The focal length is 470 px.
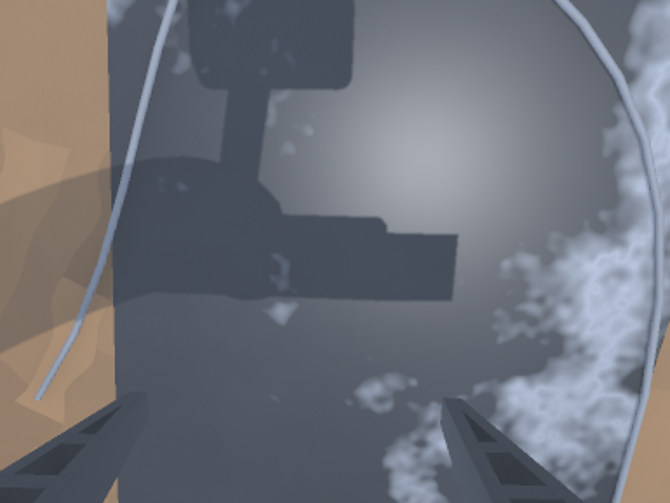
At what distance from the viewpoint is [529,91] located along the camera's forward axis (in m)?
0.171

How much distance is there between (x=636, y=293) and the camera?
0.192 m

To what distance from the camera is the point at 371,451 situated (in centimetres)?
22.0

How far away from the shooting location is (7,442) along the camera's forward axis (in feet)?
0.752

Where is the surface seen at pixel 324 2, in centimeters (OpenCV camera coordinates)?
(-0.4, -8.9, 16.6)

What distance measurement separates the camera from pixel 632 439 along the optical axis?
20.8 centimetres

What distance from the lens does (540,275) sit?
0.628 ft

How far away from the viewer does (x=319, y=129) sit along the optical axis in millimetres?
179

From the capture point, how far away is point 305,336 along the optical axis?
0.204m

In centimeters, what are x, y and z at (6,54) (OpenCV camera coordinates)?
(-12.6, -7.5, 17.6)

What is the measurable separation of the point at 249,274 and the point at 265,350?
3.6cm

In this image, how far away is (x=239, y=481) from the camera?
0.749ft

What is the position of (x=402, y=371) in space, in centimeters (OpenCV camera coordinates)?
(2.9, 5.2, 20.7)
